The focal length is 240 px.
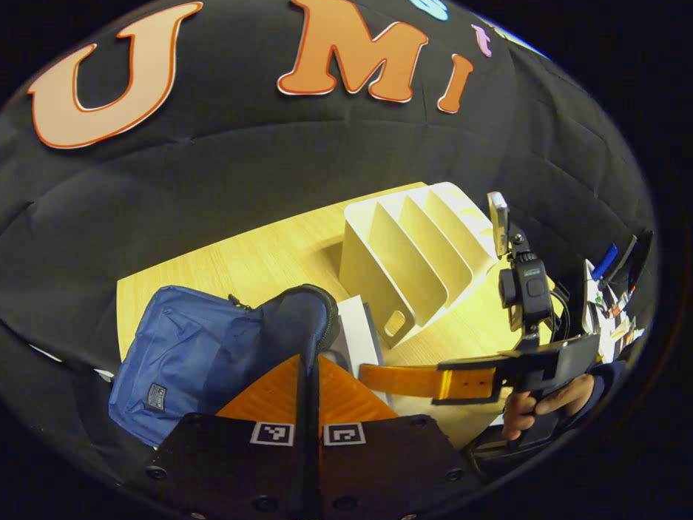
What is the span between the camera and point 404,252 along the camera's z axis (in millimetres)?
431

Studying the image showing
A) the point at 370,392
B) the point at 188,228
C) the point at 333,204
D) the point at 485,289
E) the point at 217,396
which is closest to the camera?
the point at 370,392

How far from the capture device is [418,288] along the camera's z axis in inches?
16.95

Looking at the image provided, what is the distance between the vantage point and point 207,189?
0.401 m

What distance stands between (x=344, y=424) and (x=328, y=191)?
63.9 centimetres

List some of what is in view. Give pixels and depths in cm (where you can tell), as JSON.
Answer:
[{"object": "table", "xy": [266, 262], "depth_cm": 53.0}, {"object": "bag", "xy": [200, 354], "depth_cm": 26.8}, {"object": "white book", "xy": [356, 329]}, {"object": "cream shelf", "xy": [417, 254], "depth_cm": 40.4}]

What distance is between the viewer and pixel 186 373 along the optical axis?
24.0cm

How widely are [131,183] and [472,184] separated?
4.604ft

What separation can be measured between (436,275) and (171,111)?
53.3cm

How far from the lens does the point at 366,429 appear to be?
63mm

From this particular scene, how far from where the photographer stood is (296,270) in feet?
1.739

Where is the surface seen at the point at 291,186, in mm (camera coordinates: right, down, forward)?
(-128, -205, 542)

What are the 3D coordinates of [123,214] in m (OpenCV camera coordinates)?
(-0.428, -0.109, 0.299)

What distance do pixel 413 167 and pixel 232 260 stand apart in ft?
2.214

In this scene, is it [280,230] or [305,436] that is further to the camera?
[280,230]

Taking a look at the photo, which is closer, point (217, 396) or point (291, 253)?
point (217, 396)

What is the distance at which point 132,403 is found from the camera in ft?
0.535

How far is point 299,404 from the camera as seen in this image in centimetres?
8.3
